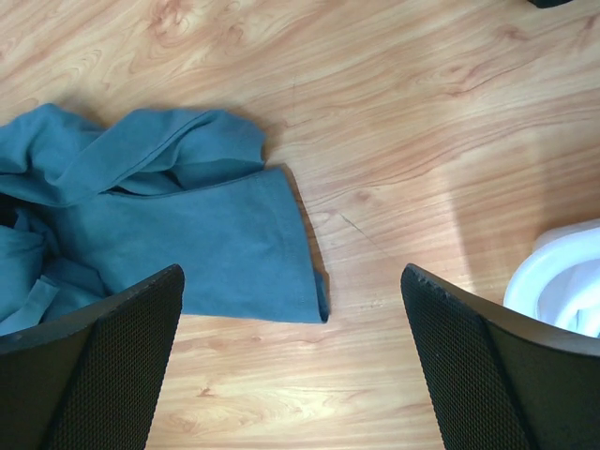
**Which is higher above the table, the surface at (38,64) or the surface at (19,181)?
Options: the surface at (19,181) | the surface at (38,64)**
the surface at (19,181)

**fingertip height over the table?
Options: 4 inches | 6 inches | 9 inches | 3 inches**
6 inches

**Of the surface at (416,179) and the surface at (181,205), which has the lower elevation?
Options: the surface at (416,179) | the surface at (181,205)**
the surface at (416,179)

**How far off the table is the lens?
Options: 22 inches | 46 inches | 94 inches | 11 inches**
11 inches

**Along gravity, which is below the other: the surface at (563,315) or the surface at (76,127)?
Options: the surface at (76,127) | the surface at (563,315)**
the surface at (76,127)

